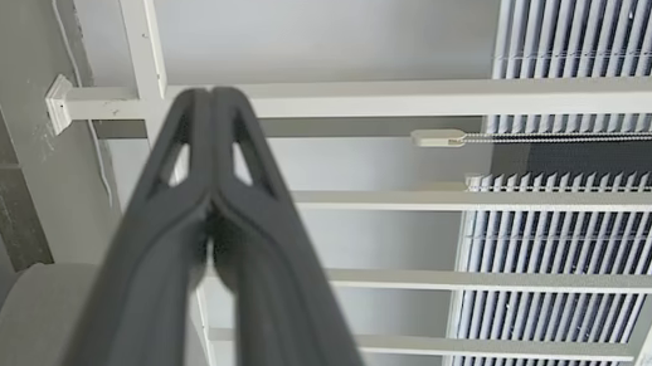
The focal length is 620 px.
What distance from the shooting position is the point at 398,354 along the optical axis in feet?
4.331

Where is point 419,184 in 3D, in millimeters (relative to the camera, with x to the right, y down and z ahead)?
(151, -3, 1103)

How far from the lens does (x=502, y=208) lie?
3.466 ft

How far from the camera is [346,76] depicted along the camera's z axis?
116.5 cm

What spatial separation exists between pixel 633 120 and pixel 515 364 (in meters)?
0.516

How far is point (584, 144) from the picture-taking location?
42.02 inches

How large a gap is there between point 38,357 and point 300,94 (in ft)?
1.617

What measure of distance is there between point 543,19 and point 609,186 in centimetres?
34.9

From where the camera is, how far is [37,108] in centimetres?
84.9

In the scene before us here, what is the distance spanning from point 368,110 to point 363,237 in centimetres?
41.0

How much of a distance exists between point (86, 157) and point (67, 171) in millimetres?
105

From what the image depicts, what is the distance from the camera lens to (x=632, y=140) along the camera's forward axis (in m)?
1.067

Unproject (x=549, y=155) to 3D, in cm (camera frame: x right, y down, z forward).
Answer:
(34.5, -5.0, 107.5)

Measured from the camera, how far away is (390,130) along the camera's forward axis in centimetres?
114.9

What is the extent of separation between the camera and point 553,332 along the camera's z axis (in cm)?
128.1

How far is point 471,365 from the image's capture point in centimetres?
131.4

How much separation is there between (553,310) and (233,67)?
2.330ft

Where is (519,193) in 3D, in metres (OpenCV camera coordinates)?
(0.296, 0.009, 1.073)
